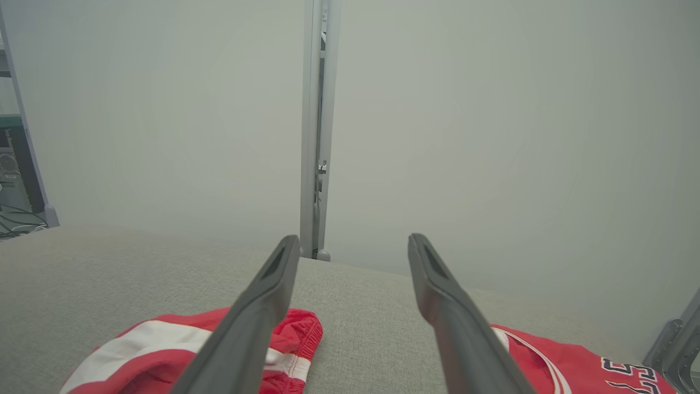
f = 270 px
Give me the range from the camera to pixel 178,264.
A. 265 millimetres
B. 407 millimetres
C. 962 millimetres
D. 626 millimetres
B.
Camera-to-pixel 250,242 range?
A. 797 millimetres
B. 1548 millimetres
A.
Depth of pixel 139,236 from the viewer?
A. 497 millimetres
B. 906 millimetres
A.
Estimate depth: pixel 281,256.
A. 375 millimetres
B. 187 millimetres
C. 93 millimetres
C.
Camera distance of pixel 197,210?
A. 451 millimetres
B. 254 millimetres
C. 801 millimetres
C.
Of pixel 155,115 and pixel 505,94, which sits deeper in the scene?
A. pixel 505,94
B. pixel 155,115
B.
